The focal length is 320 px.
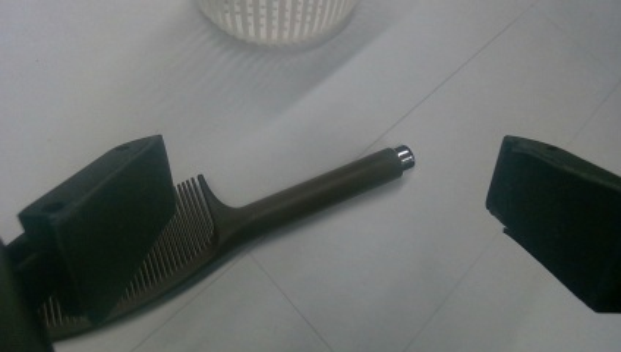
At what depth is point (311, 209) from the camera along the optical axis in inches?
6.66

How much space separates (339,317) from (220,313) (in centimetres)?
6.0

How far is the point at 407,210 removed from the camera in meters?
0.188

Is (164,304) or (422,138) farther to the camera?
(422,138)

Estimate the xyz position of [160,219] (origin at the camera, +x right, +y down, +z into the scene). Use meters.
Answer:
(-0.038, 0.011, 0.080)

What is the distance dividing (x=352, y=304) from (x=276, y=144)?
9.9 cm

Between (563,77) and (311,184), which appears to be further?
(563,77)

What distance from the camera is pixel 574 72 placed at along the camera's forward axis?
24.7 centimetres

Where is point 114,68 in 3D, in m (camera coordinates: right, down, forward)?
(-0.118, -0.065, 0.192)

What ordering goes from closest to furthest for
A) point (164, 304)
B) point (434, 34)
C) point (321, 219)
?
point (164, 304) < point (321, 219) < point (434, 34)

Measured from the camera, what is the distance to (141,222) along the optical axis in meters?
0.073

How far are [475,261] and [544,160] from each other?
0.133 meters

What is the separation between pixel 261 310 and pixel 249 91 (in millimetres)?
128

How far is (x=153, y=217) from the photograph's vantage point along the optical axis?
78mm

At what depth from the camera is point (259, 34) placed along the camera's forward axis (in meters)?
0.196

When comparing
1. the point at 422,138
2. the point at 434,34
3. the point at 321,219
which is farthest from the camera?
the point at 434,34

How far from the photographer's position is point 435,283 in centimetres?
17.6

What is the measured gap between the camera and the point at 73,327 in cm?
14.4

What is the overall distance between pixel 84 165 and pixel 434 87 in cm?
22.3

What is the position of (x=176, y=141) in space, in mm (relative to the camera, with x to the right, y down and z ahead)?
(-76, -19, 182)

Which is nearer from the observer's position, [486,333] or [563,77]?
[486,333]

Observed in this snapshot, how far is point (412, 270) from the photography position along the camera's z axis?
0.177 m

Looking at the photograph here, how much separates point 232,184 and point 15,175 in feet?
0.363
